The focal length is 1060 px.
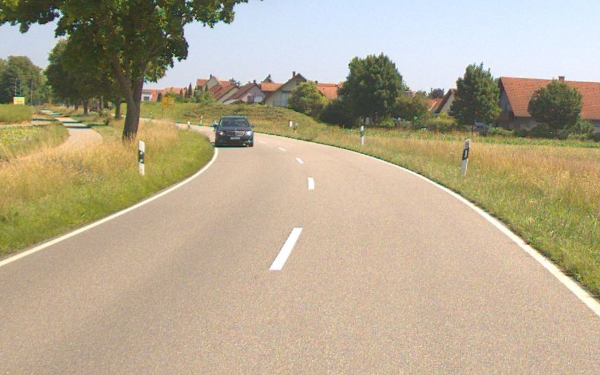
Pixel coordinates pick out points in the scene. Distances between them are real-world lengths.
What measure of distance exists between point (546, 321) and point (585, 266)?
232 centimetres

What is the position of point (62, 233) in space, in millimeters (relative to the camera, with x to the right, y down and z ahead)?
(-3103, 564, 14482)

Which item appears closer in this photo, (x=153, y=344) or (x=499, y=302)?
(x=153, y=344)

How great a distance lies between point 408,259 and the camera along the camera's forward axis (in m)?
11.5

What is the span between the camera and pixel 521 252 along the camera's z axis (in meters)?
12.0

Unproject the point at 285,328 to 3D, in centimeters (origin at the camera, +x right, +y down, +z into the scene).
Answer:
(-10, 97, 779)

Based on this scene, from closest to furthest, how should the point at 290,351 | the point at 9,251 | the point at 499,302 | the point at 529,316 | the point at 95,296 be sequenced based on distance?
the point at 290,351 < the point at 529,316 < the point at 499,302 < the point at 95,296 < the point at 9,251

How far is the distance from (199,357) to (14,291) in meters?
3.46

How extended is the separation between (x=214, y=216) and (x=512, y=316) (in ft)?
29.7

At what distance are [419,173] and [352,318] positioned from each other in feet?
65.6

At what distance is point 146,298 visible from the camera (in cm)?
925

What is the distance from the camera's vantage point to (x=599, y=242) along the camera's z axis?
1125cm

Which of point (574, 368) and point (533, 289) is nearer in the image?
point (574, 368)

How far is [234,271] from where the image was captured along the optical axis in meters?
10.7

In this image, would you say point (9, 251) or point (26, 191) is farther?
point (26, 191)

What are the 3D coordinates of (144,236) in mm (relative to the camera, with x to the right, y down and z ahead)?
(-1991, 592, 14107)

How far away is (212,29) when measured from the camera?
36.9 metres

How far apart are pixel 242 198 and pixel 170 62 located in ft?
67.7

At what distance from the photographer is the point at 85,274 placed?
10657mm

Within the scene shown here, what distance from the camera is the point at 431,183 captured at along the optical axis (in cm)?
2391

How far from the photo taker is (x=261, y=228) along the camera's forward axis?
581 inches

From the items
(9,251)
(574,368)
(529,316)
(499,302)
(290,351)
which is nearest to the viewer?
(574,368)

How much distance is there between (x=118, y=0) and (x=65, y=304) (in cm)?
2766
